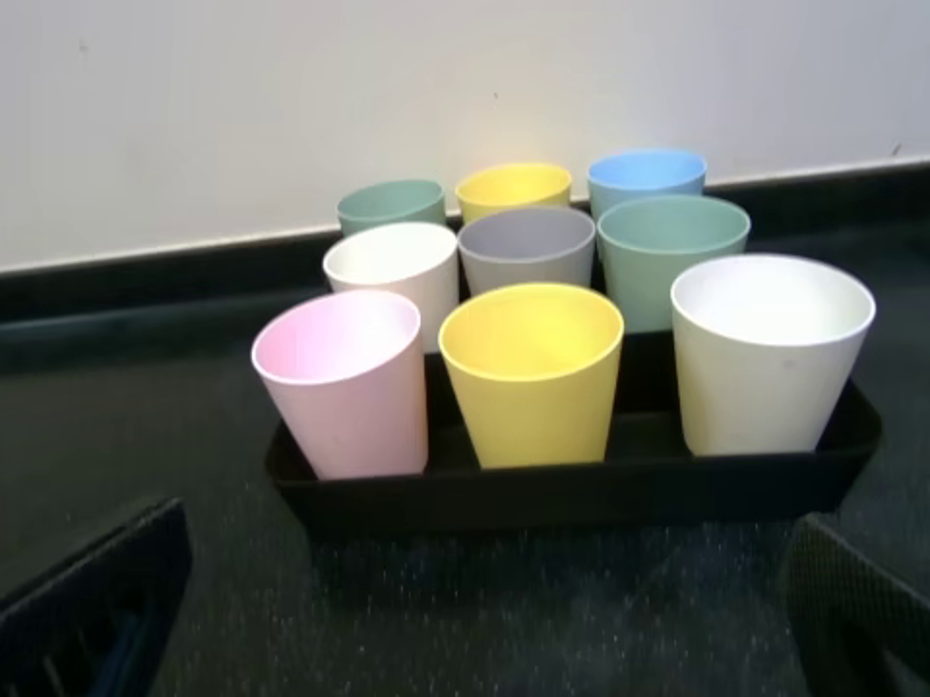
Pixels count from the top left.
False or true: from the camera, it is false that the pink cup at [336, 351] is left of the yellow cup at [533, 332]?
false
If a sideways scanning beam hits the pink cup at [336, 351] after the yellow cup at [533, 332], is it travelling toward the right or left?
left
